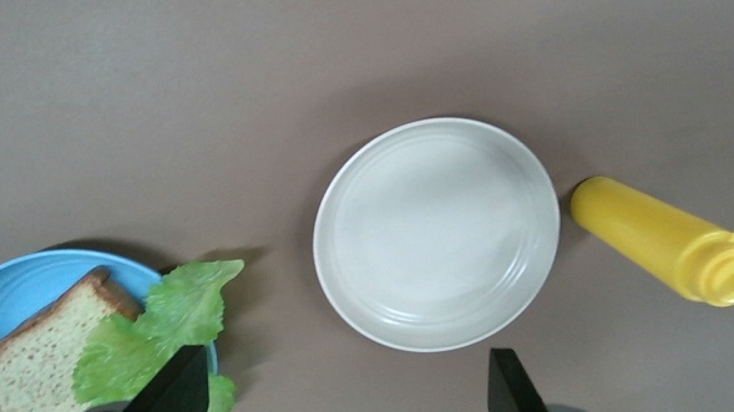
which is farther from the gripper fingertips, the bread near (28,369) or the yellow bottle near (703,260)? The bread
Compare the blue plate near (23,285) and the lettuce near (125,351): which one is closer to the gripper's fingertips? The lettuce
